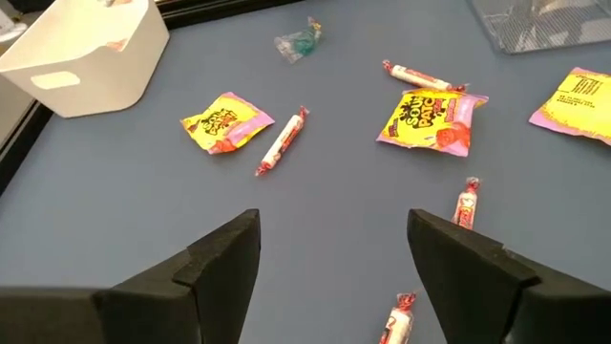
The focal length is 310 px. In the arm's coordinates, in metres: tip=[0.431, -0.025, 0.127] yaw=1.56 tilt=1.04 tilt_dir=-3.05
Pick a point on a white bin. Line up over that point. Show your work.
White bin: pixel (86, 76)
Where the gripper would land: (357, 320)
Offset right in the picture: about -0.277 m
Offset up in the picture: about 0.252 m
Picture right, in the arm's axes = (cos(yaw), sin(yaw)) = (cos(1.56), sin(1.56)) = (0.011, 1.000)
Picture up, in the arm's axes = (-sin(yaw), cos(yaw)) = (-1.000, 0.011)
Move = offset right * picture right + offset up * picture up = -0.277 * (0.011, 1.000) + 0.252 * (-1.000, 0.011) = (-0.255, -0.274) m
Target = tip + move = (0.431, -0.025) + (-0.255, -0.274) = (0.176, -0.299) m
Length of the move = sqrt((-0.255)^2 + (-0.274)^2) = 0.374 m
Already lined up (within 0.02 m)? 0.374 >= 0.02, so no
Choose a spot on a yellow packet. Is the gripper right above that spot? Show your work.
Yellow packet: pixel (221, 128)
Where the gripper would land: (357, 320)
Offset right in the picture: about -0.120 m
Offset up in the picture: about 0.186 m
Picture right, in the arm's axes = (cos(yaw), sin(yaw)) = (cos(1.56), sin(1.56)) = (0.011, 1.000)
Picture up, in the arm's axes = (-sin(yaw), cos(yaw)) = (-1.000, 0.011)
Move = offset right * picture right + offset up * picture up = -0.120 * (0.011, 1.000) + 0.186 * (-1.000, 0.011) = (-0.187, -0.118) m
Target = tip + move = (0.431, -0.025) + (-0.187, -0.118) = (0.244, -0.143) m
Length of the move = sqrt((-0.187)^2 + (-0.118)^2) = 0.221 m
Lined up (within 0.02 m)? 0.221 >= 0.02, so no
